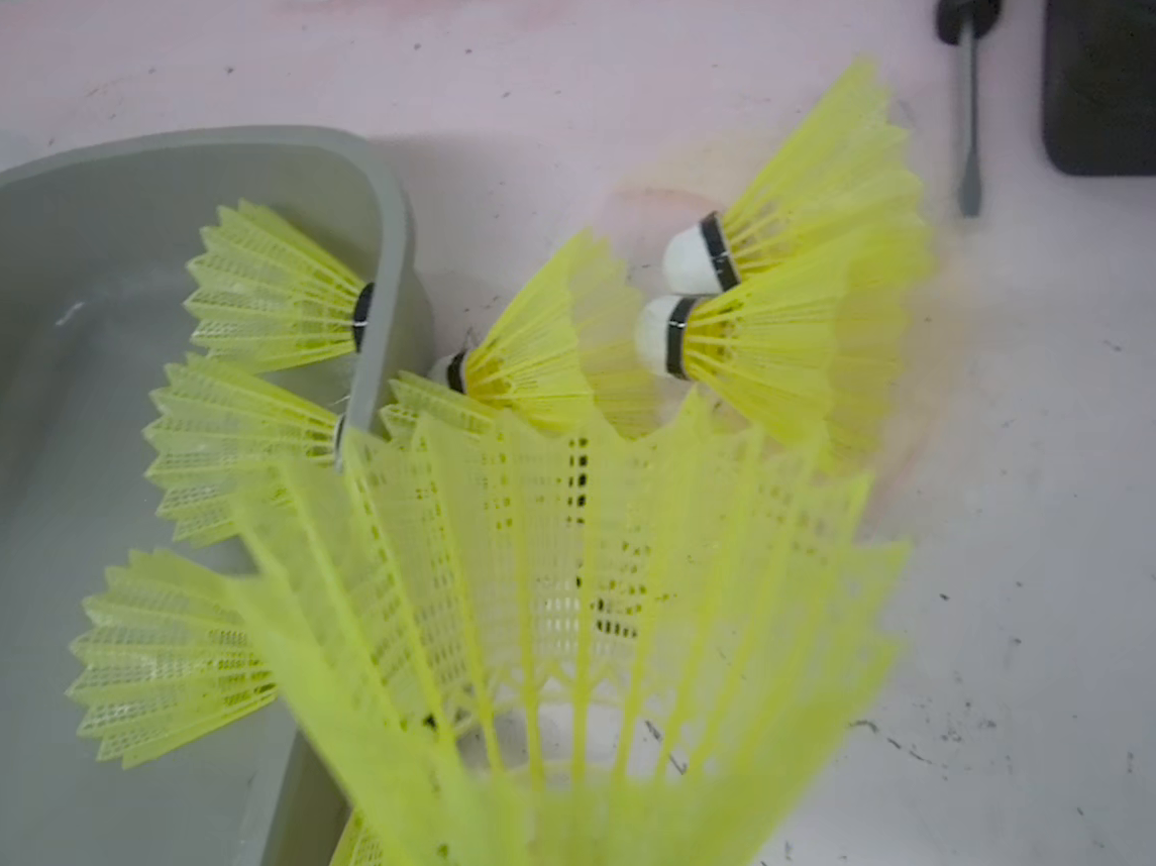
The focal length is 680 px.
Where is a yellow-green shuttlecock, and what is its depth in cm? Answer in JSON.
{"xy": [173, 678], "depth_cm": 20.5}
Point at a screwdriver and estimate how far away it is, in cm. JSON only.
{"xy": [980, 10], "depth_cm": 23.6}
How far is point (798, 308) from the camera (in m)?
0.178
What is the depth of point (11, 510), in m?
0.310
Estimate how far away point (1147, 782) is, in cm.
16.5
